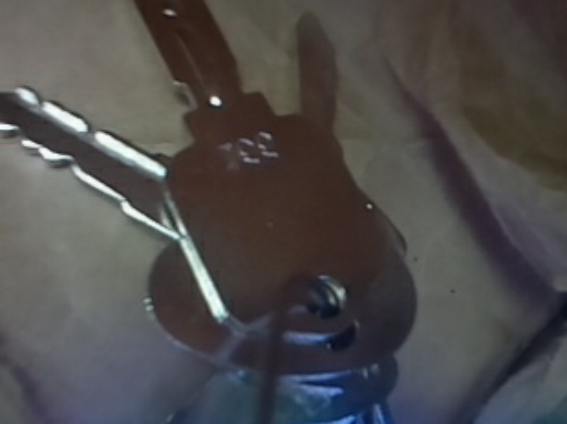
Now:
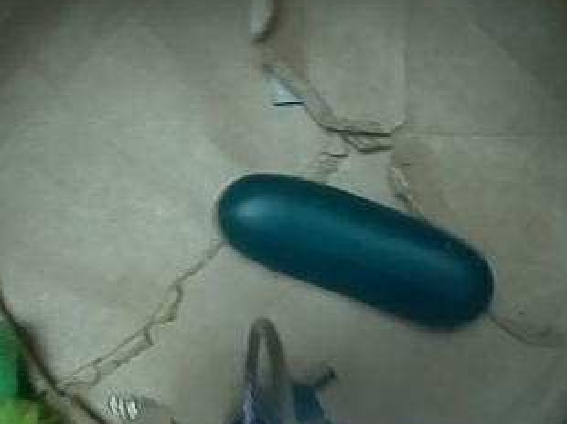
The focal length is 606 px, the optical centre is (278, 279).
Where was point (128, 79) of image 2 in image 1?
out of view
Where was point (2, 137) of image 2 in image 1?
out of view
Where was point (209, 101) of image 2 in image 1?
out of view
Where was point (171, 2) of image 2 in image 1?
out of view
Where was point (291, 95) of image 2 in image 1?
out of view
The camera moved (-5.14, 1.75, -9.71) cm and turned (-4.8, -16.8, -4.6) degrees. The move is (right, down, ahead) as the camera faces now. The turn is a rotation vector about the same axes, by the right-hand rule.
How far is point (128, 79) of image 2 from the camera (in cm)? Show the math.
In image 1: out of view, so can't triangulate
Depth ≈ 16.5 cm
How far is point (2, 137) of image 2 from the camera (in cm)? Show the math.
In image 1: out of view, so can't triangulate
Depth ≈ 16.1 cm
